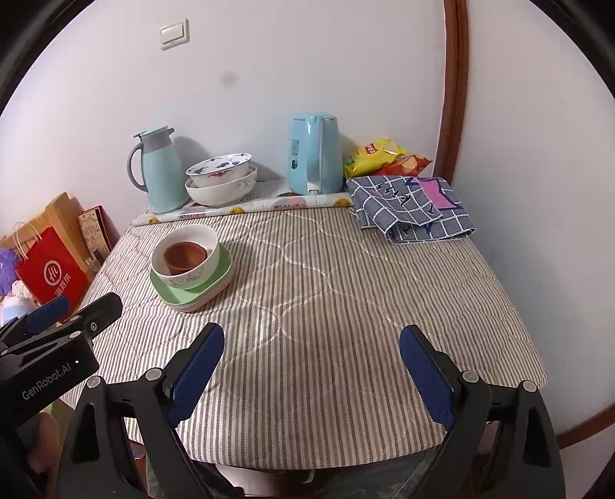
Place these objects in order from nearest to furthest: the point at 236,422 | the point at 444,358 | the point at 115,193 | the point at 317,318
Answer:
the point at 444,358 < the point at 236,422 < the point at 317,318 < the point at 115,193

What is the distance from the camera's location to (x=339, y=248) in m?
0.437

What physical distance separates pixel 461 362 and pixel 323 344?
198 mm

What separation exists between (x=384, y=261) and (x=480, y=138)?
18.86 inches

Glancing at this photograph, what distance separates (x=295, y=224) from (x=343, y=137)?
1.083 ft

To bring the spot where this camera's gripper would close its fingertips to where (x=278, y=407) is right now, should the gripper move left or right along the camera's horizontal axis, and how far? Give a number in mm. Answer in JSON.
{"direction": "left", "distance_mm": 41}

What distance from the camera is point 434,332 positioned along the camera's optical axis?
300 millimetres

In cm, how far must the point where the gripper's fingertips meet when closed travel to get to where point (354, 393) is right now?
17.6

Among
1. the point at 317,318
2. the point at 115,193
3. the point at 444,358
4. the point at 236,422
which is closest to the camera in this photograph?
the point at 444,358

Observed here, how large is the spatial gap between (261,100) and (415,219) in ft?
1.642

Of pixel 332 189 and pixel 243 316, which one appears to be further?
pixel 332 189

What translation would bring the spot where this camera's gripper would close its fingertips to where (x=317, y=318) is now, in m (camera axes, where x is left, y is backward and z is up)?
(-0.006, -0.198, -0.044)

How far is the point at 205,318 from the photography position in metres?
0.322

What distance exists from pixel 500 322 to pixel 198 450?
0.479 metres

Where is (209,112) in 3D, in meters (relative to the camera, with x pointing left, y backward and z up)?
(0.289, -0.521, 0.419)

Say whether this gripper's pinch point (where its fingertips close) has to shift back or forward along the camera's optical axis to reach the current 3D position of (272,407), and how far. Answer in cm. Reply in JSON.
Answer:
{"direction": "forward", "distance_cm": 10.7}

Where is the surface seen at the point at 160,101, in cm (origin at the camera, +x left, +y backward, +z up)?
(44.4, -46.2, 46.8)

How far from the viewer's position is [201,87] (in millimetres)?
466

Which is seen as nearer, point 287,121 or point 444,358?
point 444,358

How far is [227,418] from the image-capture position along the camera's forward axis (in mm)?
222

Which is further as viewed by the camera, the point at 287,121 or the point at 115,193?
the point at 115,193

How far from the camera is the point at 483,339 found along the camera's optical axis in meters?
0.280

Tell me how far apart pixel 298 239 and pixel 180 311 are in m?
0.257

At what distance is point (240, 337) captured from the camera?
0.306 metres

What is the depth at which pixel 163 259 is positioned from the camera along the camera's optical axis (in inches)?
13.23

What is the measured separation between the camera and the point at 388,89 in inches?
20.34

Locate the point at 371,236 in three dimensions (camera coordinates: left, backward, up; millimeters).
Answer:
(-119, -468, 52)
